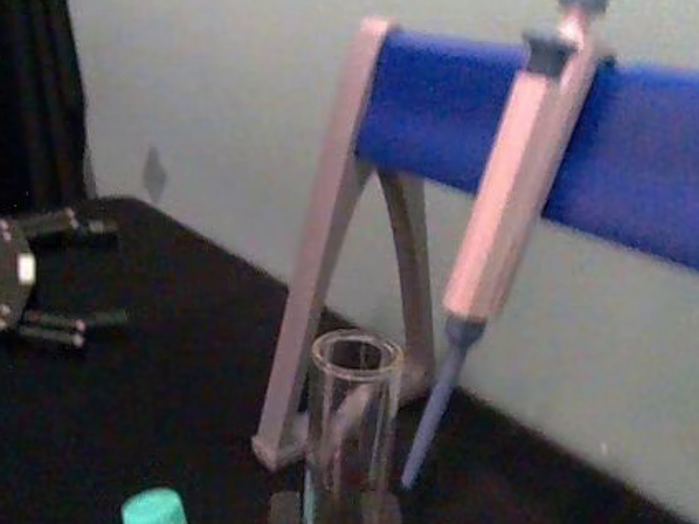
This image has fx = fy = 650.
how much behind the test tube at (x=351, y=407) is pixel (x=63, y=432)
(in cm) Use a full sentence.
Along the optical axis, pixel (x=63, y=432) is offset behind the test tube at (x=351, y=407) by 32.3 centimeters.
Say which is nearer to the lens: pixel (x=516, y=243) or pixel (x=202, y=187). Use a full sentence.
Checking pixel (x=516, y=243) against pixel (x=202, y=187), the one with less depth is pixel (x=516, y=243).
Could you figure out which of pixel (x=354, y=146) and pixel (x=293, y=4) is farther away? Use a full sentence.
Of pixel (x=354, y=146) and pixel (x=293, y=4), the one farther from the camera is pixel (x=293, y=4).
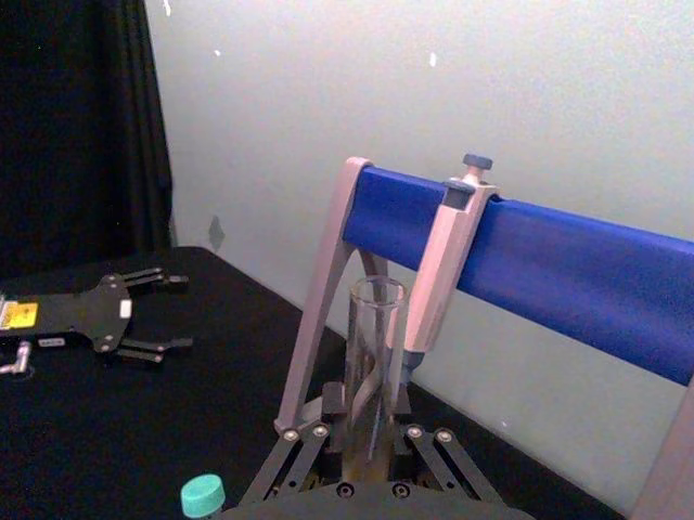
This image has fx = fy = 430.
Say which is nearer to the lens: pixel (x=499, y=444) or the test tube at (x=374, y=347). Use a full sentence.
Checking pixel (x=499, y=444) against the test tube at (x=374, y=347), the one with less depth is the test tube at (x=374, y=347).
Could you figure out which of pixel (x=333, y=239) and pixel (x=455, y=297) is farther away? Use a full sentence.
Of pixel (x=333, y=239) and pixel (x=455, y=297), the one farther from the camera is pixel (x=455, y=297).
